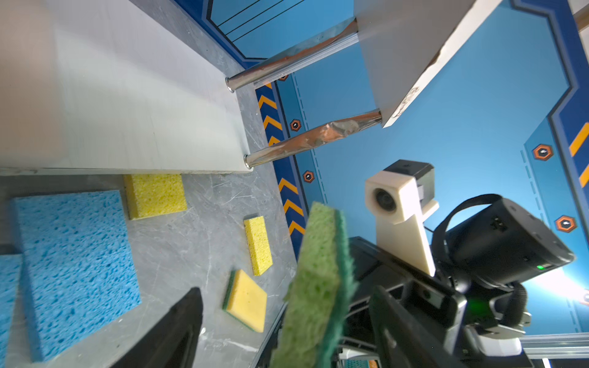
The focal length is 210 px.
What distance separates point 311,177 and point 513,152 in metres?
0.609

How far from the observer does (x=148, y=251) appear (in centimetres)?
26.5

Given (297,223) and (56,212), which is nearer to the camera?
(56,212)

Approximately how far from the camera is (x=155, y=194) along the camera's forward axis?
275 millimetres

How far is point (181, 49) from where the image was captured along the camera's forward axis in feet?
1.052

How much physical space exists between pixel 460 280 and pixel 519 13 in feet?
2.779

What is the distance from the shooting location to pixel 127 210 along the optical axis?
0.252 m

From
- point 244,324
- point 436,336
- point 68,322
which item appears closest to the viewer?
point 436,336

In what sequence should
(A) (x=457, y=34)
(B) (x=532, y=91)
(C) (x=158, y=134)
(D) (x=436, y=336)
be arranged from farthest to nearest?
(B) (x=532, y=91)
(C) (x=158, y=134)
(D) (x=436, y=336)
(A) (x=457, y=34)

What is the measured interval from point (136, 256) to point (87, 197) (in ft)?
0.278

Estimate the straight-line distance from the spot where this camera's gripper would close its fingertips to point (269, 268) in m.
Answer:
0.486

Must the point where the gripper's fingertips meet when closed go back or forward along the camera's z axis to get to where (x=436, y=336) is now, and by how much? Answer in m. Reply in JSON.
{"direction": "forward", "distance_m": 0.053}

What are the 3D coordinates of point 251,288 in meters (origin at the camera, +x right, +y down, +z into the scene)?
(-0.072, 0.203, 0.415)

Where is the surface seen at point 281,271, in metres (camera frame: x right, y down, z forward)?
(-0.017, 0.253, 0.614)

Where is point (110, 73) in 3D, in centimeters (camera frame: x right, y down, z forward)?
(-17.6, -10.0, 20.5)

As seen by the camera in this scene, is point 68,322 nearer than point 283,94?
Yes

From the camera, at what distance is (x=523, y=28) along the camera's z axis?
23.51 inches

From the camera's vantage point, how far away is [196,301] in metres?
0.086

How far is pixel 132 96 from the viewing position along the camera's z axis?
8.78 inches

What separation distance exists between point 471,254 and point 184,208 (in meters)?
0.348

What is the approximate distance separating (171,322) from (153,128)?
0.225 metres

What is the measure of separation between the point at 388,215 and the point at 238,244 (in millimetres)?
356

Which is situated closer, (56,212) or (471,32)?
(471,32)

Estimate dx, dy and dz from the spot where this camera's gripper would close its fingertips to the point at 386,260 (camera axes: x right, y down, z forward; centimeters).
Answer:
(8.8, 1.4, 8.7)

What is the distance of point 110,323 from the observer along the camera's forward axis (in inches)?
8.32

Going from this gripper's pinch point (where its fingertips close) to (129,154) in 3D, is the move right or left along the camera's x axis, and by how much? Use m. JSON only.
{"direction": "left", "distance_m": 0.155}

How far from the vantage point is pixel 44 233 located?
0.172m
